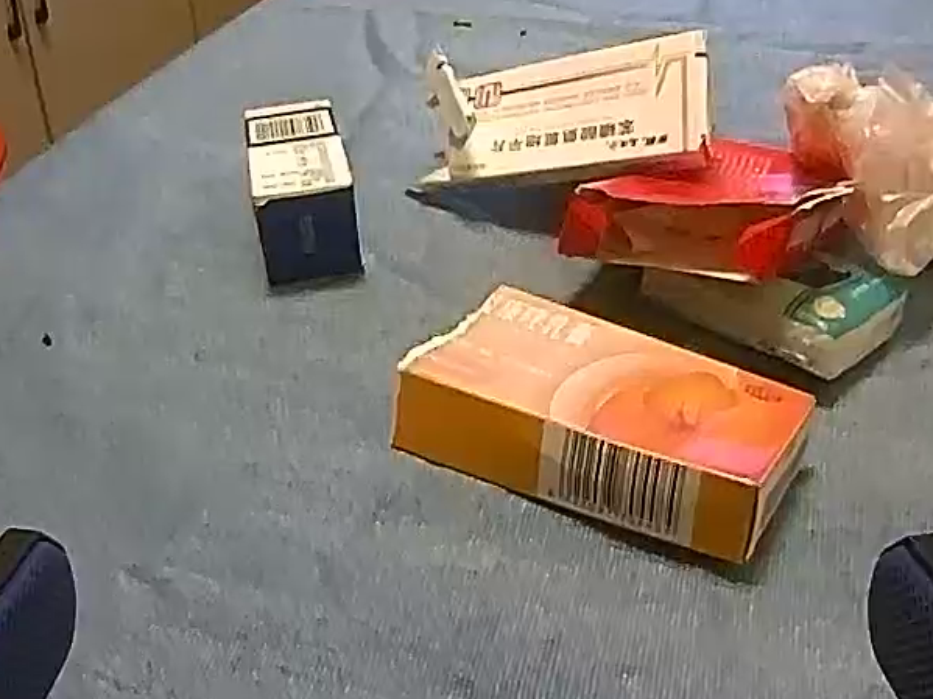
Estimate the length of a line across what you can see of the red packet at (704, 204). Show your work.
Physical size ≈ 8.3 cm
Edges: (578, 188), (839, 223)
Size in pixels = √((839 - 578)² + (223 - 188)²) = 263 px
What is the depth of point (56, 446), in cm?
25.8
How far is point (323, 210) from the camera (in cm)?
31.8
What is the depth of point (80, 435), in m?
0.262
